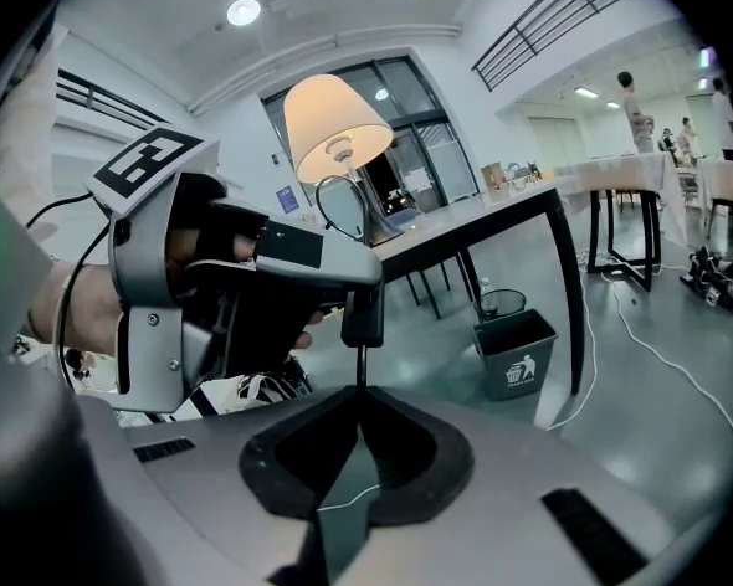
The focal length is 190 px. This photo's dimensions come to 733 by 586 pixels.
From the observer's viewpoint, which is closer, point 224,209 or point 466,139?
point 224,209

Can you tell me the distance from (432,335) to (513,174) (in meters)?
3.783

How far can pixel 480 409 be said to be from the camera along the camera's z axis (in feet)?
2.000

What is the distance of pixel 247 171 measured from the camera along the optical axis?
2833 mm

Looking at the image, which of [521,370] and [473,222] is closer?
[473,222]

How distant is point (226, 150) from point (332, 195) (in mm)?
2392

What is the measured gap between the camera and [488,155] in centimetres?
286.8

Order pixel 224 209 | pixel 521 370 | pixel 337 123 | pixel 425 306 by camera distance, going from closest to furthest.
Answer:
pixel 224 209, pixel 337 123, pixel 521 370, pixel 425 306

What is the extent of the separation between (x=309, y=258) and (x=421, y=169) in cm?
427.1

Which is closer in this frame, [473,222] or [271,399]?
[473,222]

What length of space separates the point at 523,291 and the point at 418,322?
0.816 m

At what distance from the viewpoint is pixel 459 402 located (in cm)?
68.1

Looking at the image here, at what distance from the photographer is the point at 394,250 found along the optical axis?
241mm

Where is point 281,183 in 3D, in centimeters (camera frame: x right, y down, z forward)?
(-153.9, -201.6, 296.7)

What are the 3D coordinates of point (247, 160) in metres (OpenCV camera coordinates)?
(-2.232, -2.533, 2.771)

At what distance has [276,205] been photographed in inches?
120.44

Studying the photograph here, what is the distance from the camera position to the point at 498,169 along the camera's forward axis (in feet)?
8.949

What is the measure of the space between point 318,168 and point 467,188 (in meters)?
4.295

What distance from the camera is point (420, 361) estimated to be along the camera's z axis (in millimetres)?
1017

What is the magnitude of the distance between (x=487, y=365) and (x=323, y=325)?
6.311 ft

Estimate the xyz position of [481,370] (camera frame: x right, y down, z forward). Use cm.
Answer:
(54.2, 36.2, 77.0)

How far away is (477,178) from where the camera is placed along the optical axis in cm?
323.3

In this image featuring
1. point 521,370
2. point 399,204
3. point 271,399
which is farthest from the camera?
point 399,204
